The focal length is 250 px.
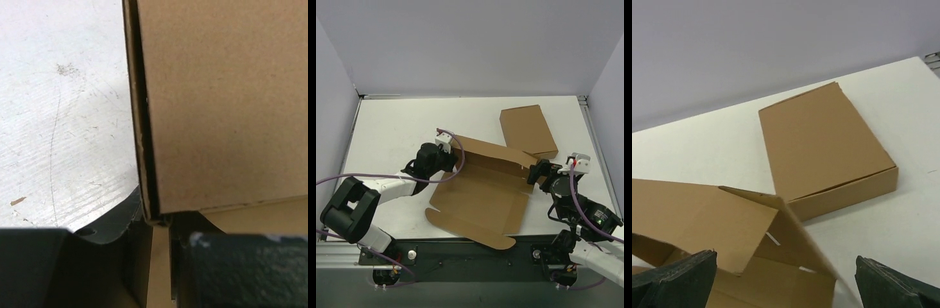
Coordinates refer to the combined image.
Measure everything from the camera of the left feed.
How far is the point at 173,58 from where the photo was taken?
0.080 meters

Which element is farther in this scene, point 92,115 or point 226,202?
point 92,115

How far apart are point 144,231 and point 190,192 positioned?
1.37 inches

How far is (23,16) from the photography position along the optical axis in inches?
10.28

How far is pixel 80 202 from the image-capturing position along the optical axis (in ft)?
0.724

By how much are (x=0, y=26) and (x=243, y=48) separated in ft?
0.878

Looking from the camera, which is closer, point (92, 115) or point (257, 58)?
point (257, 58)

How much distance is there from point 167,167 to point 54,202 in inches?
6.64

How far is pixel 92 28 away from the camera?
0.267 m

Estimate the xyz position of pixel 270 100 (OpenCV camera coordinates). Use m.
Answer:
(0.037, -0.017, 0.078)

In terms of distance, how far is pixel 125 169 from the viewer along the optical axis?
0.232m

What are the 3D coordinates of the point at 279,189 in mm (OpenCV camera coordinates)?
(39, 11, 76)

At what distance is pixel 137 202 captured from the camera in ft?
0.350

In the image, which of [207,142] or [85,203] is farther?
[85,203]

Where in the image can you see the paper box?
(254,96)

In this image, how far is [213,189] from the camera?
0.078 metres

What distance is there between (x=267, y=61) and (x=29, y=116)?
216 mm

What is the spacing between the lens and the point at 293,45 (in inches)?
3.07
